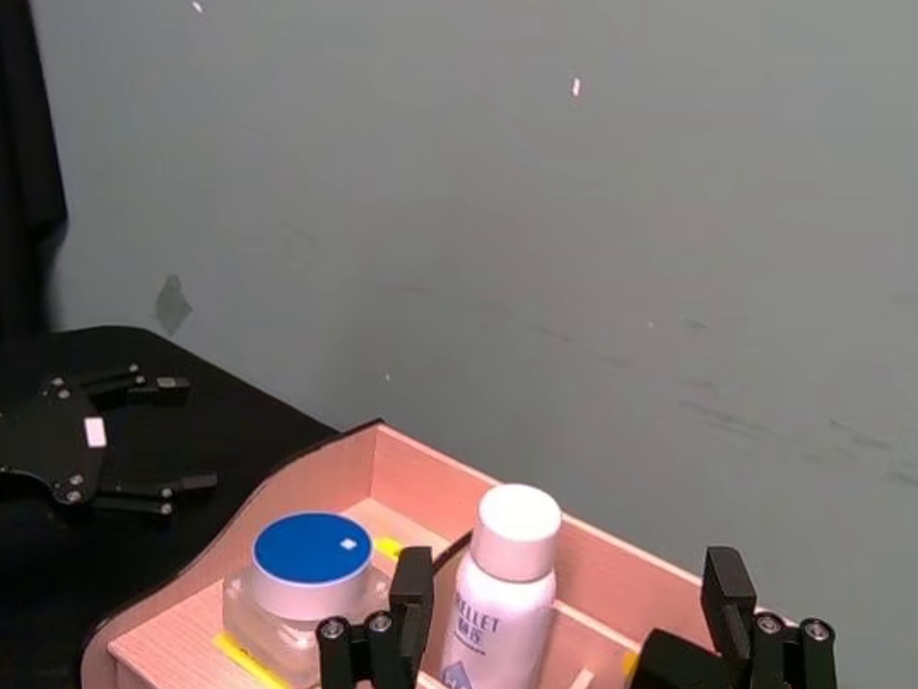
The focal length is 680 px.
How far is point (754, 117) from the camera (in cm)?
42.4
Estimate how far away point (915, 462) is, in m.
0.423
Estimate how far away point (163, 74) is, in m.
0.707
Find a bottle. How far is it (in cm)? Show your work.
Position in the image: (505, 585)
Endpoints: (456, 590), (552, 607)
Apparent size = sqrt((552 - 456)**2 + (607 - 590)**2) = 97 px
True size ~ 4.0 cm
Distance from the camera = focal length * true size / apparent size = 680 * 4.0 / 97 = 28.0 cm
